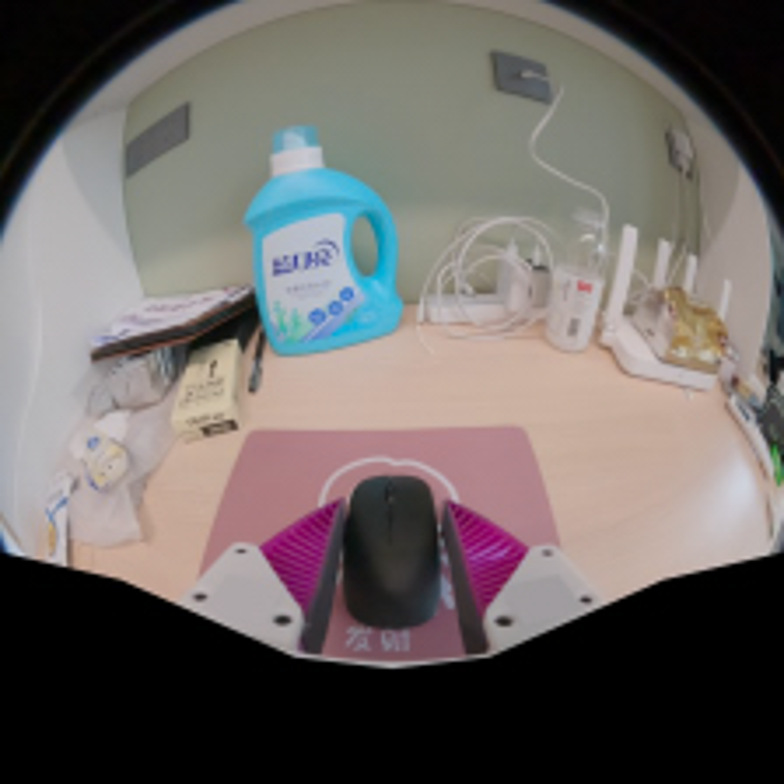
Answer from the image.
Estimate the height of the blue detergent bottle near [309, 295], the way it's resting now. Roughly 25.8 centimetres.
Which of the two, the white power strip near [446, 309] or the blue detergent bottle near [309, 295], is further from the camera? The white power strip.
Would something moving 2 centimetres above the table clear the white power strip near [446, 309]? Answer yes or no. No.
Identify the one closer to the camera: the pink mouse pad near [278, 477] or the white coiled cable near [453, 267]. The pink mouse pad.
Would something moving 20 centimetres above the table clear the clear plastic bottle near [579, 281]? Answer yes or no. Yes.
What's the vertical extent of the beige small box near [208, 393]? Roughly 3.3 centimetres.
